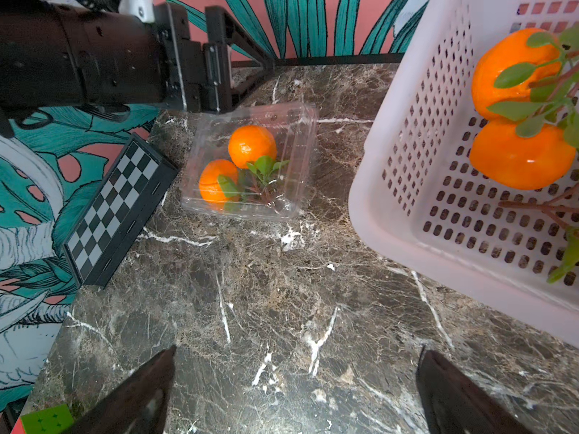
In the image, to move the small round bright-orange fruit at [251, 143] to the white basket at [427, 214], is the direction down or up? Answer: down
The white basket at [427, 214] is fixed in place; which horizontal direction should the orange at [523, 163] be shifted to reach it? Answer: left
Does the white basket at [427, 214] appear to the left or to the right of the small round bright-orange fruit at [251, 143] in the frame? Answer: right
